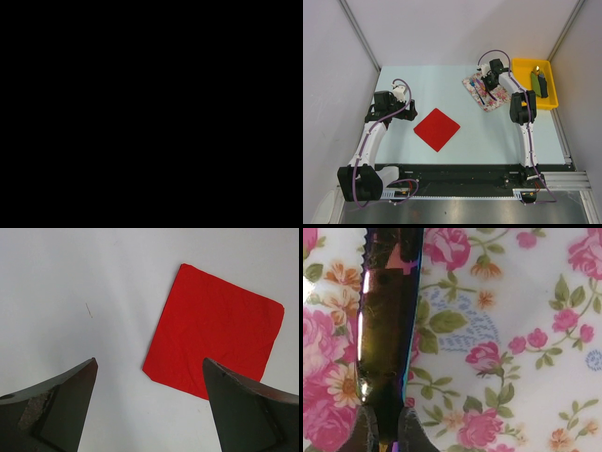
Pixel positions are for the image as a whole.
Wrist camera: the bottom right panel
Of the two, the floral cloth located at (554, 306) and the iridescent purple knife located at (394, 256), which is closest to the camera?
the iridescent purple knife
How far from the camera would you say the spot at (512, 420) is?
16.0 centimeters
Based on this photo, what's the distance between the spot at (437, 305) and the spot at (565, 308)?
4.6 centimeters
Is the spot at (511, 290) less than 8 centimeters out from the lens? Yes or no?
no
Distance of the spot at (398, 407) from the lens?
13.8 centimeters
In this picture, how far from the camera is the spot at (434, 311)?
14.3 centimeters
